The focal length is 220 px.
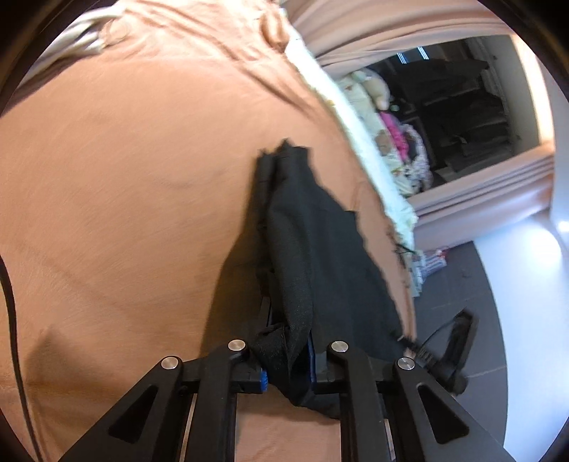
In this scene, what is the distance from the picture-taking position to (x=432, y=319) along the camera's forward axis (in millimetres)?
1492

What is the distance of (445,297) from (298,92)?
1.945m

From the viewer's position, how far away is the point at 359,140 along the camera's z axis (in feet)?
2.785

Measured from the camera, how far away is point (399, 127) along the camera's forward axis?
1.439 m

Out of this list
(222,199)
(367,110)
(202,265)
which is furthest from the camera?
(367,110)

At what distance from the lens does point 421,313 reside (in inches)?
63.08

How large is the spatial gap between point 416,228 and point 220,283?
1.899 metres

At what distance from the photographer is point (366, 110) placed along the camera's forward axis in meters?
1.242

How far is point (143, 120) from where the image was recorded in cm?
14.6

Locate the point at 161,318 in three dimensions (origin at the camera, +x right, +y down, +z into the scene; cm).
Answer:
(-8.3, 5.0, 12.5)

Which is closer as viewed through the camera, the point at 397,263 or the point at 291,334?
the point at 291,334

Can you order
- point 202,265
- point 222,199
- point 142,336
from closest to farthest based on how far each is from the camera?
1. point 142,336
2. point 202,265
3. point 222,199

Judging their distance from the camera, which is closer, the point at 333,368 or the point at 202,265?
the point at 333,368

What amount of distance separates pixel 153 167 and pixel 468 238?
2.317m

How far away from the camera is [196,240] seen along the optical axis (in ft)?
0.551

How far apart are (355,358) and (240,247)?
6.12 inches

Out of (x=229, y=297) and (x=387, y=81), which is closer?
(x=229, y=297)

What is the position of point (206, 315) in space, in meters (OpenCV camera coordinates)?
(-0.060, 0.054, 0.153)

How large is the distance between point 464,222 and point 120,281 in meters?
2.165

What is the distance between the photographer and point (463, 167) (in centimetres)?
141.6

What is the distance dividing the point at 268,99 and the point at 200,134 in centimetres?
25.9

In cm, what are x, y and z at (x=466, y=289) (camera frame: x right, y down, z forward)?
(162.1, 39.6, 139.9)

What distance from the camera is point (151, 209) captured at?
0.141 metres
